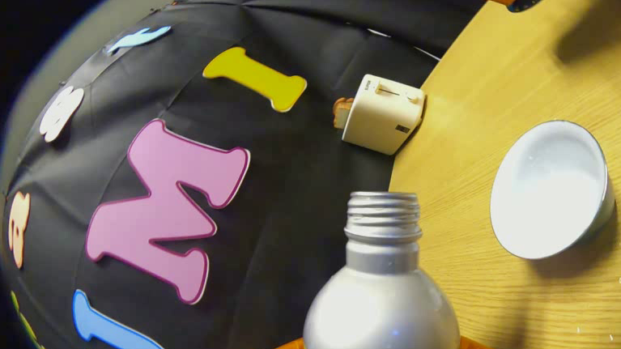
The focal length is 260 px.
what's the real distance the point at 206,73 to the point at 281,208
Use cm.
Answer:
Straight line: 47.3 centimeters.
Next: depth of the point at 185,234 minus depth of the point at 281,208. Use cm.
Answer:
That's about -7.2 centimeters.
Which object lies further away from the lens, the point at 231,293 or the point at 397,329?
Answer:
The point at 231,293 is further away.
